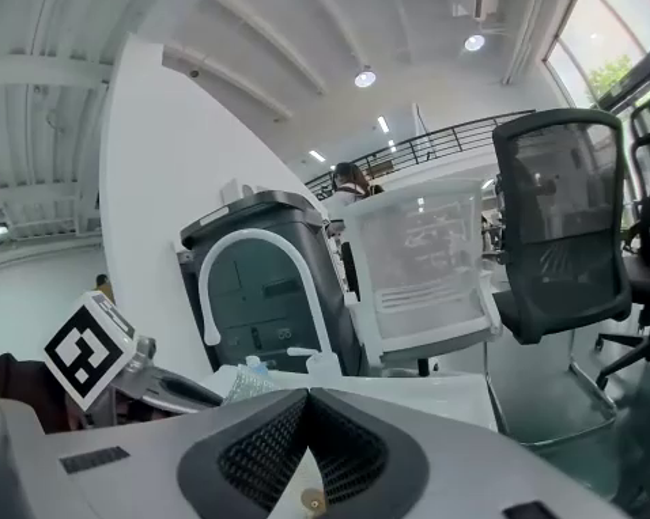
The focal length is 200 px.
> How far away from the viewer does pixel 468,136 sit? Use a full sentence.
The distance between the lens and pixel 468,136 is 431cm.
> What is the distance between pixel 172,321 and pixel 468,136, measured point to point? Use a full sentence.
The distance from pixel 172,321 to pixel 468,136 is 648cm.
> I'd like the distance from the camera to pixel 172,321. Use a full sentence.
Seen from the camera, pixel 172,321 lies at a depth of 62cm.
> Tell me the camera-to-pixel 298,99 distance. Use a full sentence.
The estimated depth of pixel 298,99 from the camera is 494cm.
